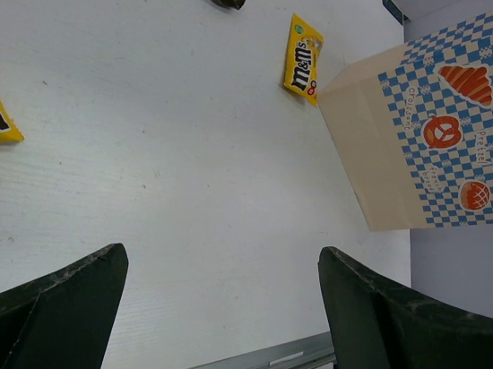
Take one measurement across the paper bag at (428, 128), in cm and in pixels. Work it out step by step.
Actual size ≈ 27.2 cm
Edge pixels: (422, 39), (435, 225)
Apparent size = √((435 - 422)² + (225 - 39)²) = 186 px
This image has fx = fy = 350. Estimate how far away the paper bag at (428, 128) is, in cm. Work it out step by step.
Depth = focal length × actual size / apparent size = 350 × 27.2 / 186 = 51.2 cm
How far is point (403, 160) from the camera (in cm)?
52.2
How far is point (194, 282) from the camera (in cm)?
38.5
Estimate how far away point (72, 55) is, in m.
0.308
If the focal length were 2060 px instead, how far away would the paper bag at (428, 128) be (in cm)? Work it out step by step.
Depth = focal length × actual size / apparent size = 2060 × 27.2 / 186 = 301.2 cm
